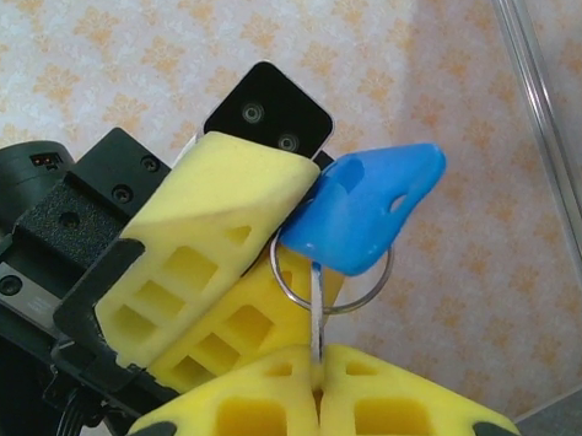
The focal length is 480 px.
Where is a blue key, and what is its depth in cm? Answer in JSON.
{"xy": [360, 205], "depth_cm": 7.1}
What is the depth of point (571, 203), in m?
0.778
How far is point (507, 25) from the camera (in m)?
0.775
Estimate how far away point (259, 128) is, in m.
0.187
